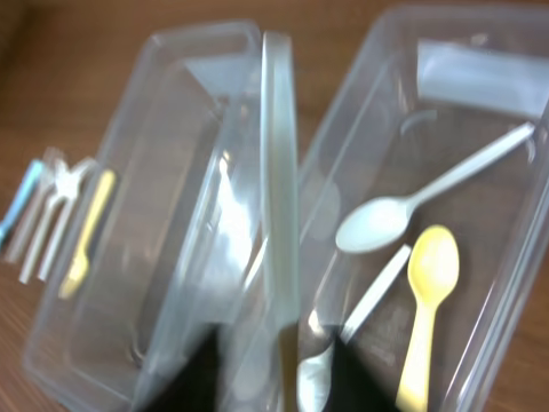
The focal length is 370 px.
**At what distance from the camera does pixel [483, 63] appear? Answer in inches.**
9.7 in

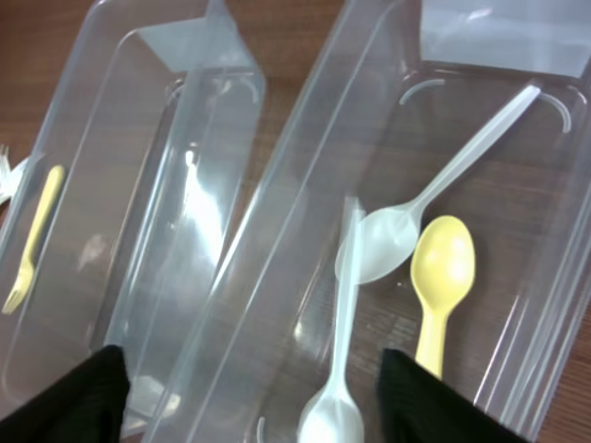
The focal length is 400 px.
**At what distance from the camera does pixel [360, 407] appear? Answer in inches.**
9.6 in

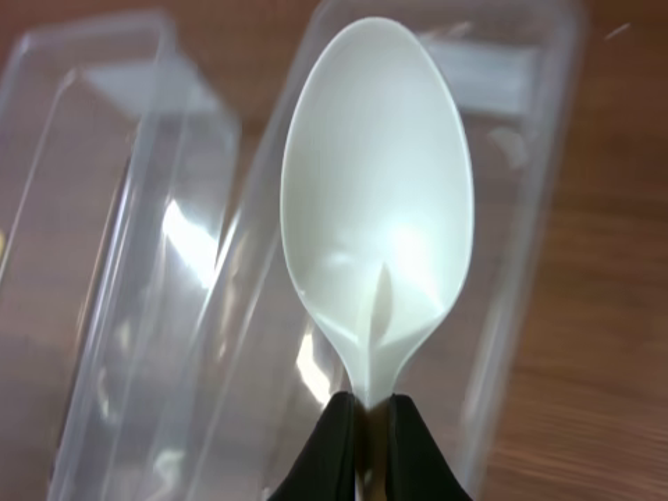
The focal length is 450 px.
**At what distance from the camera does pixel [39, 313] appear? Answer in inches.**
15.0 in

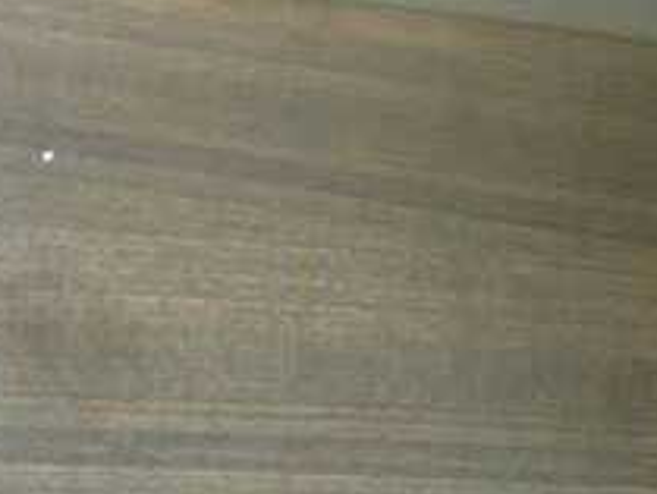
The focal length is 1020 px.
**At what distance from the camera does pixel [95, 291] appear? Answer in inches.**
16.1 in

